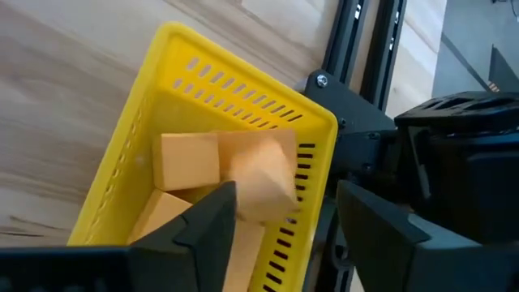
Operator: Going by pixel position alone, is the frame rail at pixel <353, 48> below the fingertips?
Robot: No.
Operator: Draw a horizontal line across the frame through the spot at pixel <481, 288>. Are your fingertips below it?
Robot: No.
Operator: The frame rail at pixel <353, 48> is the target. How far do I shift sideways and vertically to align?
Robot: The gripper is lined up with the frame rail at pixel <353, 48> once it moves 2.9 inches to the right and 2.2 inches up.
